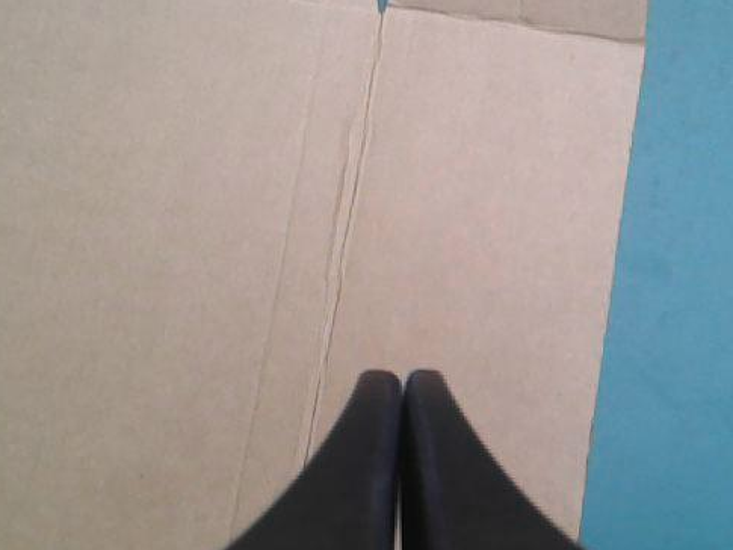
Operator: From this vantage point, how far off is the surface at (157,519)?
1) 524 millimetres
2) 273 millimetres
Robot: 2)
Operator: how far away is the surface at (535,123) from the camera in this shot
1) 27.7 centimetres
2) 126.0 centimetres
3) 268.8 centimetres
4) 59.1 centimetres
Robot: 1)
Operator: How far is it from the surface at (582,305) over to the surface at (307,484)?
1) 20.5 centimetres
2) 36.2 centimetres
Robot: 1)
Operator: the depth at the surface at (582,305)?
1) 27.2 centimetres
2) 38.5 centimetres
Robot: 1)
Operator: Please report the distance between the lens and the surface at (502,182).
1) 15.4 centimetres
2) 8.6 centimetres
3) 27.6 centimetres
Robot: 3)
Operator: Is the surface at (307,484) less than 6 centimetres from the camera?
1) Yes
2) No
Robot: 2)
